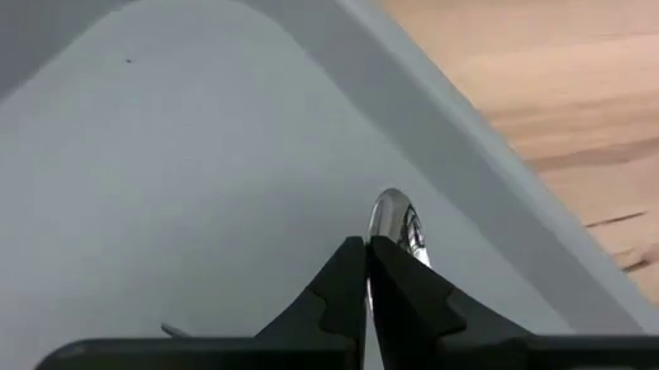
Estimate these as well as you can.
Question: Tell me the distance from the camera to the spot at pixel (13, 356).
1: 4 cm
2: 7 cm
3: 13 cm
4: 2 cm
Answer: 3: 13 cm

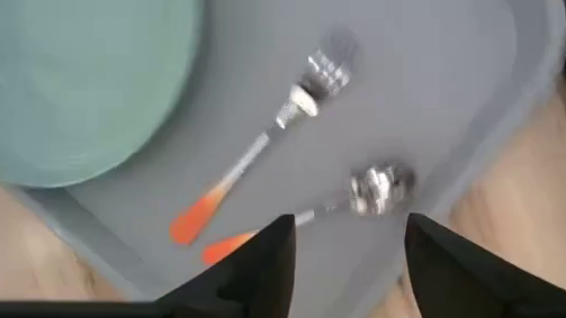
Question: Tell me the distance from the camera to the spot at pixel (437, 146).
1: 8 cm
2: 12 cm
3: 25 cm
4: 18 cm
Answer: 3: 25 cm

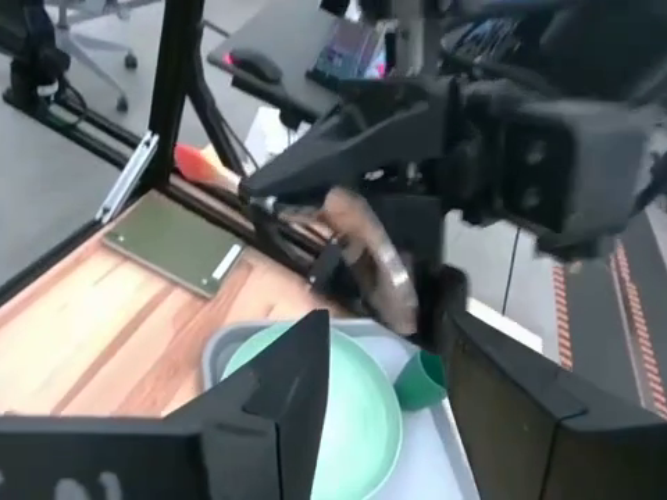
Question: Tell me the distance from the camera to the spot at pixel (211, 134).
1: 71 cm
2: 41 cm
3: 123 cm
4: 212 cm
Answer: 1: 71 cm

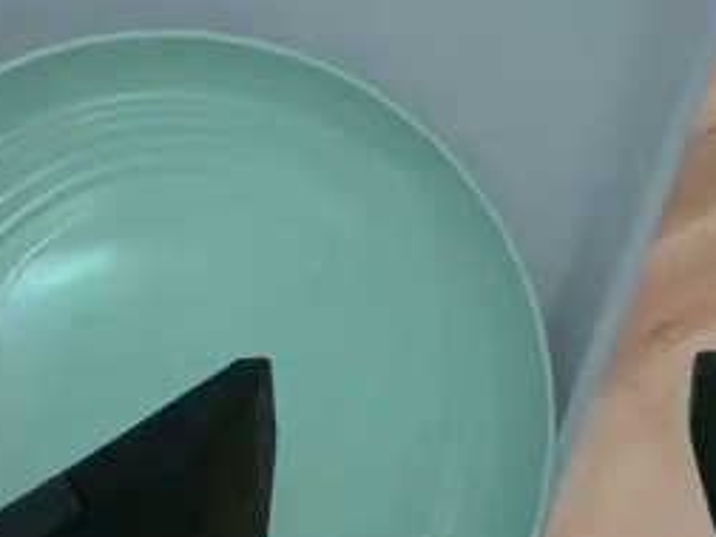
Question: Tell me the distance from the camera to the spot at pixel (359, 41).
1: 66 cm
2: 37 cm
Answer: 2: 37 cm

